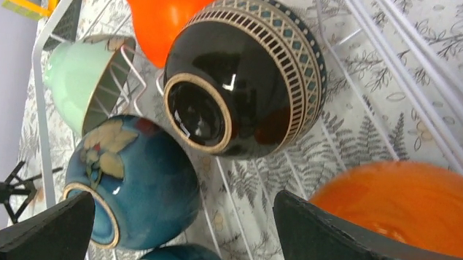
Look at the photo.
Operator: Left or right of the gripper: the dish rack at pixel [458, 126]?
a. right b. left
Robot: a
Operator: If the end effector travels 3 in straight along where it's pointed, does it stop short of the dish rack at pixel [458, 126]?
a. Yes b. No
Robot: b
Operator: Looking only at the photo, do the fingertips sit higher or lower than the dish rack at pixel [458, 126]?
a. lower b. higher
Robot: a
